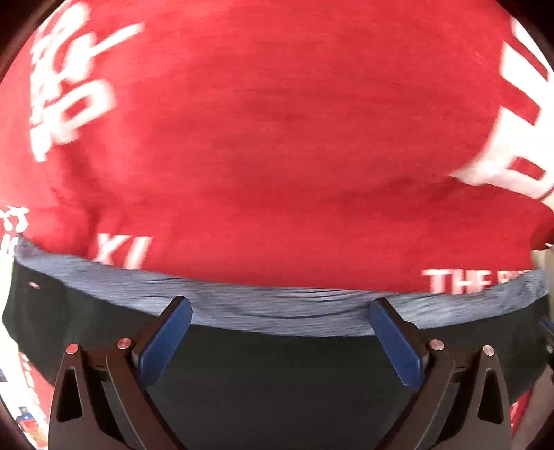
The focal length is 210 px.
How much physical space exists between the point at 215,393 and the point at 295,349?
0.072 meters

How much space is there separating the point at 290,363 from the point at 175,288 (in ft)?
0.323

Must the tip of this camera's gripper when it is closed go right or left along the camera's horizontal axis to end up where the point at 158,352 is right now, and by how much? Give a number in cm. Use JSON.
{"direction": "left", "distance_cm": 5.1}

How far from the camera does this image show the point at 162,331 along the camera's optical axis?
0.256 feet

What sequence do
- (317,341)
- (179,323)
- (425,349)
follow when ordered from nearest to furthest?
(425,349) < (179,323) < (317,341)

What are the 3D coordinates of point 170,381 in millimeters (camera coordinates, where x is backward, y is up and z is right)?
(-126, -119, -87)

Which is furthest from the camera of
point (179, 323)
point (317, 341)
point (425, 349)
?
point (317, 341)

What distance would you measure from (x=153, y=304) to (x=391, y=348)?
0.533ft

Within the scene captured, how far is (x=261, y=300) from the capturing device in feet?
0.447

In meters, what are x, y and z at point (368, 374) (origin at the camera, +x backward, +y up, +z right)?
(-0.124, -0.103, 0.066)

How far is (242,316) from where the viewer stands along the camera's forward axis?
13.8 cm

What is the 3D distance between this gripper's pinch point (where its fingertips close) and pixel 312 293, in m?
0.022

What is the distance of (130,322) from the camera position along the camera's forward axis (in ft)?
0.463

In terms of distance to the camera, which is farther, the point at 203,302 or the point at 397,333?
the point at 203,302

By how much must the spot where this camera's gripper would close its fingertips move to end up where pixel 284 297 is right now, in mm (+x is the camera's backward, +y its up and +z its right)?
(-4, -6, 4)

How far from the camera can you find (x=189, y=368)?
5.14 inches

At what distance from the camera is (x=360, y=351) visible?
130 mm

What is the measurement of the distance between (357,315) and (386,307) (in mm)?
41

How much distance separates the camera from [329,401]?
118mm

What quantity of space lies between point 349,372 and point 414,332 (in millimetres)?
81

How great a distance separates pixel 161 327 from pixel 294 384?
0.102m

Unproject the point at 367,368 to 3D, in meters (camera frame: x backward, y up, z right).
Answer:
(-0.125, -0.098, 0.065)

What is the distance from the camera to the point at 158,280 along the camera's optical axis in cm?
14.1

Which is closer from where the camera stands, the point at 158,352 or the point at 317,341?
the point at 158,352

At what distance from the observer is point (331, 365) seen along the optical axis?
5.06 inches

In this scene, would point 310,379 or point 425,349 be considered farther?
point 310,379
